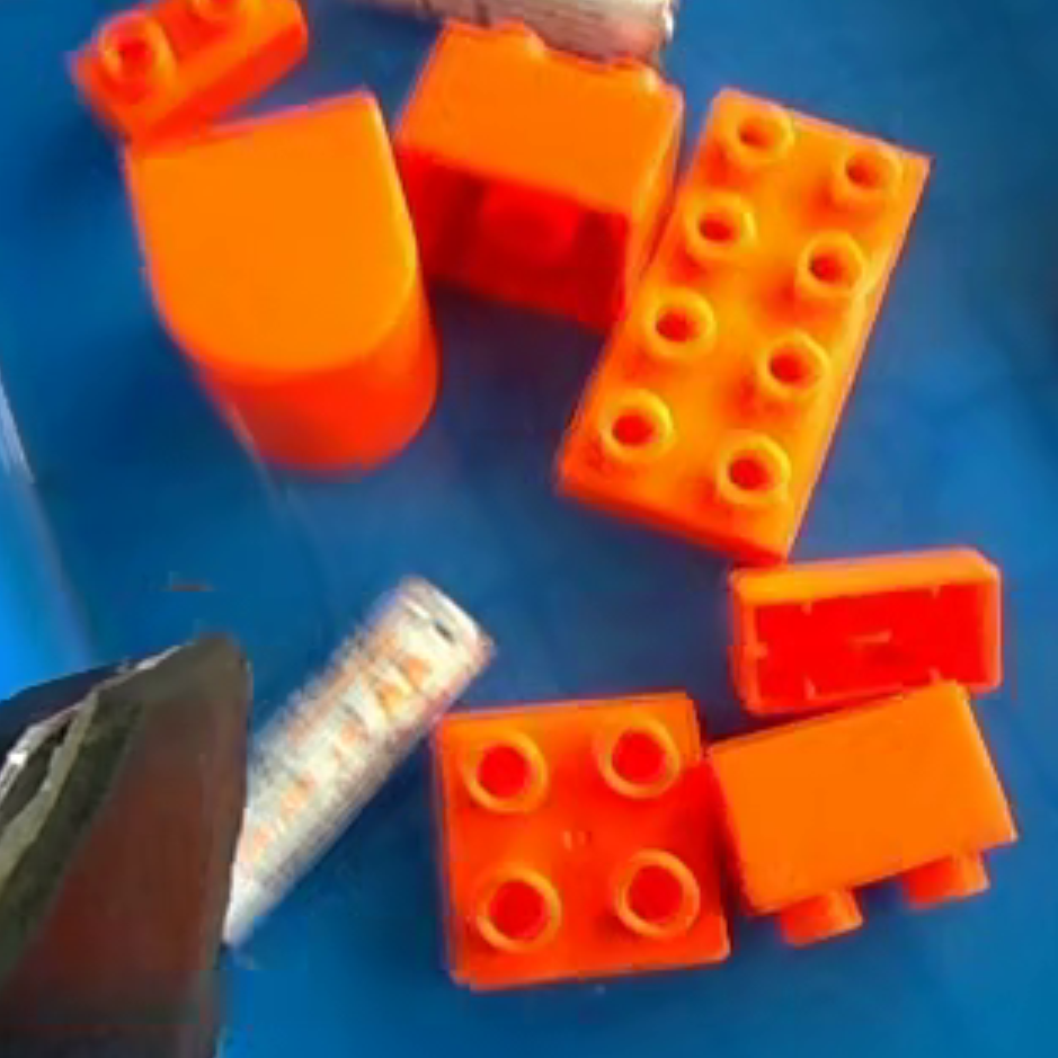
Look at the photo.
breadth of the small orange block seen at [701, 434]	2.9 cm
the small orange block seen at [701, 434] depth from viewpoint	16.5 cm
